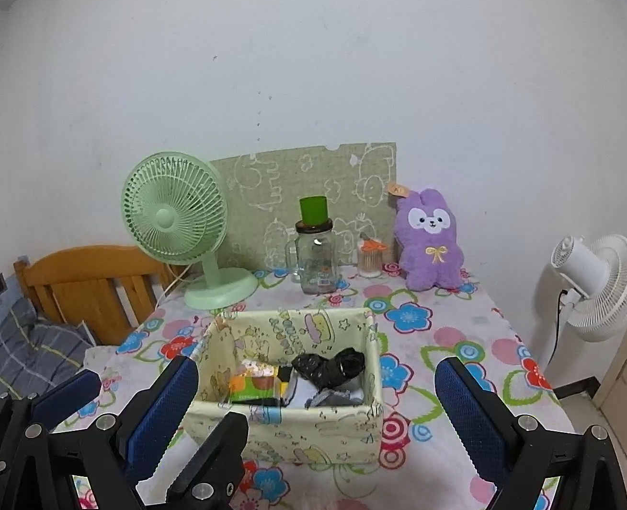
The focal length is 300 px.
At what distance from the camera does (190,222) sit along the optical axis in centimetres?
47.1

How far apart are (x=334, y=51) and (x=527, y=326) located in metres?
0.937

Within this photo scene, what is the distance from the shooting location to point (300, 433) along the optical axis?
0.223 meters

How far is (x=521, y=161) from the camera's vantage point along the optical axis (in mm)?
575

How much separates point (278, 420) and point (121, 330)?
35.58 inches

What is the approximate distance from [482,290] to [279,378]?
1.443 feet

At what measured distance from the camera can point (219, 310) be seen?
1.873 feet

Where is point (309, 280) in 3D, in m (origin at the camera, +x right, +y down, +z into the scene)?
(-0.008, 0.051, 0.576)

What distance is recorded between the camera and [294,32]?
1.720 feet

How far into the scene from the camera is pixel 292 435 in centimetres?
22.4

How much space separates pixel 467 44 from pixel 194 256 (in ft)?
2.504

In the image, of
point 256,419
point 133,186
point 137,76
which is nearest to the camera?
point 256,419

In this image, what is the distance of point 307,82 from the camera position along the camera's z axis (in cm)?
57.1

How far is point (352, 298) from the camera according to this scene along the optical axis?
1.844ft

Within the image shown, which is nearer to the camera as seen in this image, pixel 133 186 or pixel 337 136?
pixel 133 186

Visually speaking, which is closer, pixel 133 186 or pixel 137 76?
pixel 133 186

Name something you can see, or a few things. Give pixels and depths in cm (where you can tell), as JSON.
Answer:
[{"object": "green desk fan", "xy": [179, 223], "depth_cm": 46.7}, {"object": "pale yellow fabric basket", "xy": [290, 437], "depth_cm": 22.6}, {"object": "white floor fan", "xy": [598, 283]}, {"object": "purple plush bunny", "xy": [431, 240], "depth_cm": 54.8}]

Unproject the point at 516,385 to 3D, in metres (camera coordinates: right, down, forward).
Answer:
(0.268, 0.166, 0.293)
